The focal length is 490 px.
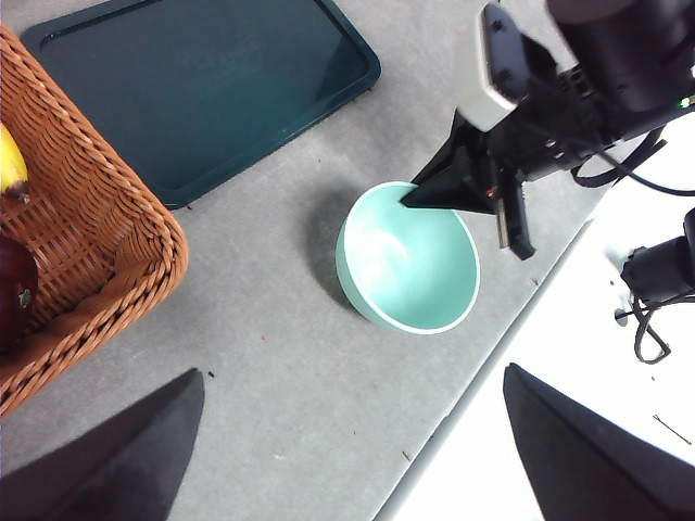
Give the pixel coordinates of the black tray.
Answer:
[207,88]

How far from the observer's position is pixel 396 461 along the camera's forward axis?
0.371 m

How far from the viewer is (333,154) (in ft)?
1.426

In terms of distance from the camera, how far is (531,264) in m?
0.492

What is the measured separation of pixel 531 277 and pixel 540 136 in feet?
0.715

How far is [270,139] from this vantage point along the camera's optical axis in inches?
16.01

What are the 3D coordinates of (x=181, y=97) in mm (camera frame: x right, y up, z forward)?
(-136, 128, 387)

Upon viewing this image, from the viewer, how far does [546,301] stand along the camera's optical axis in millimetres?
482

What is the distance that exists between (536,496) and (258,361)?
0.270 metres

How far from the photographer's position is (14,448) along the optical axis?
0.280 meters

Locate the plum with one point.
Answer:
(13, 291)

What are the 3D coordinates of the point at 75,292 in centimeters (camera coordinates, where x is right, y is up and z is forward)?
(-17.6, -2.0, 31.1)

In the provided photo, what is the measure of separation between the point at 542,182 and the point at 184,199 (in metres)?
0.373

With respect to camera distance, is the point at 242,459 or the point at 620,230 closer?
the point at 242,459

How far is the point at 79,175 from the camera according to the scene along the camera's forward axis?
0.986 ft

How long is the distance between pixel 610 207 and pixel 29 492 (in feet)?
2.000

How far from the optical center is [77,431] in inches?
11.63

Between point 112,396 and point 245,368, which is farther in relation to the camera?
point 245,368

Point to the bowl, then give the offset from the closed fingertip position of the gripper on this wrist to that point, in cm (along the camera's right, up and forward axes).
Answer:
(407, 257), offset (4.4, 3.3, 30.5)

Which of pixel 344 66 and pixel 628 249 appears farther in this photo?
pixel 628 249
